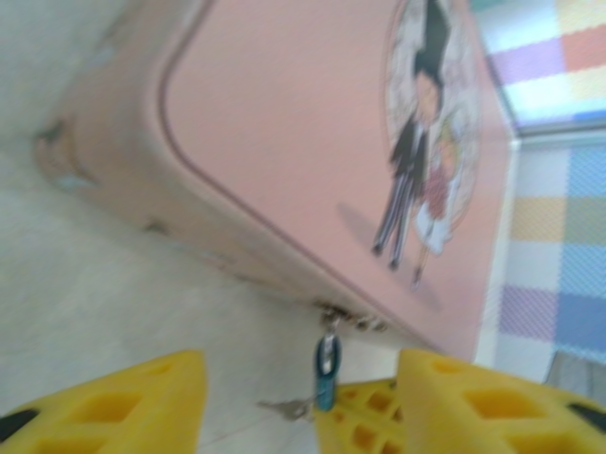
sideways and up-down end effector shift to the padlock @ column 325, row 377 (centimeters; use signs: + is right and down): (+1.2, +6.5)
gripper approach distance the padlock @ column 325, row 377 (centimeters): 5.6
